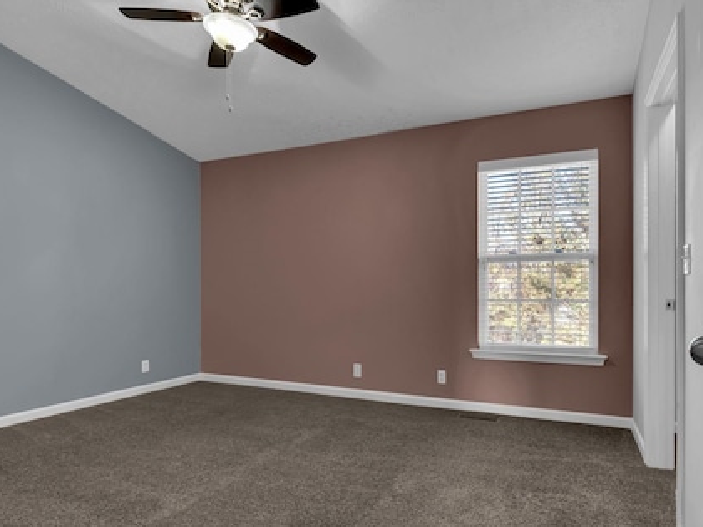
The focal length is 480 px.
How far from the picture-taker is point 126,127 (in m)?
4.94

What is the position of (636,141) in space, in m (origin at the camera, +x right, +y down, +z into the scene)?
(1.92, -0.81, 3.11)

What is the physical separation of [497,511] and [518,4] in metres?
2.67

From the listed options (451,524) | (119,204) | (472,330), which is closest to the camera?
(451,524)

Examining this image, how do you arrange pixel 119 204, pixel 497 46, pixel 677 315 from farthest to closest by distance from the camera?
pixel 119 204, pixel 497 46, pixel 677 315

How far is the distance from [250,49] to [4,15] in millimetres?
1770

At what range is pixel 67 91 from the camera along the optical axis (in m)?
4.49

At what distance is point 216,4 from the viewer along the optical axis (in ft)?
8.40

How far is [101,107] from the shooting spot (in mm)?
4742

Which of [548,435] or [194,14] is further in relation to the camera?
[548,435]

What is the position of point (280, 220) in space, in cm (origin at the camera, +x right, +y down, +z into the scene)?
(-72, -44, 510)

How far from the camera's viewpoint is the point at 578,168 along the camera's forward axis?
3.60m

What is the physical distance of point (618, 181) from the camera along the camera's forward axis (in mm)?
3429

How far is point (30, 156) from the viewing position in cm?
422

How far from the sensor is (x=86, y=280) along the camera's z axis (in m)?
4.56

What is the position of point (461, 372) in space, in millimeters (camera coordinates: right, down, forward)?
(949, 937, 4001)

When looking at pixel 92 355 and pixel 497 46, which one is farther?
pixel 92 355

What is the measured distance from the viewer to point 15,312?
407 centimetres

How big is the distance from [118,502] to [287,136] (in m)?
3.41

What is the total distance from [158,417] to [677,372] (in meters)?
3.79

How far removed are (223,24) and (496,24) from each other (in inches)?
60.9

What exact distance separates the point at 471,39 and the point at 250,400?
3.51 meters
